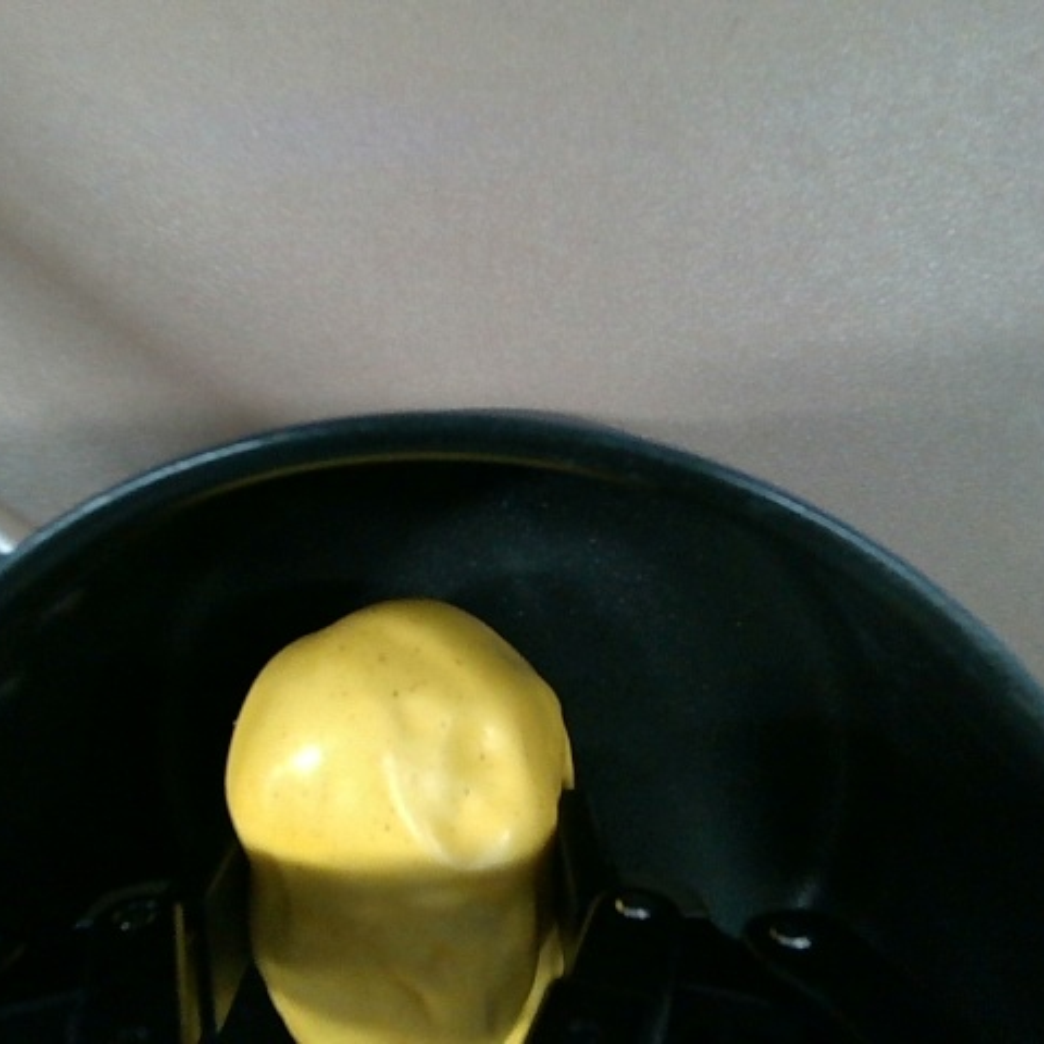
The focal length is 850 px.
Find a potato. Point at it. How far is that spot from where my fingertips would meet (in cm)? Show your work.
Where the fingertips would meet: at (408, 831), depth ≈ 16.4 cm
Potato: at (396, 781), depth ≈ 12.4 cm
Forward = object depth - fingertip depth = 12.4 - 16.4 = -4.0 cm
Right of the fingertips ≈ 0.1 cm
Down from the fingertips ≈ -2.2 cm
Total distance = √(forward² + right² + down²) = √((-4.0)² + 0.1² + (-2.2)²) = 4.6 cm
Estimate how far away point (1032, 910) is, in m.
0.112
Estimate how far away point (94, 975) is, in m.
0.102
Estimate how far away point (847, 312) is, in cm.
15.8
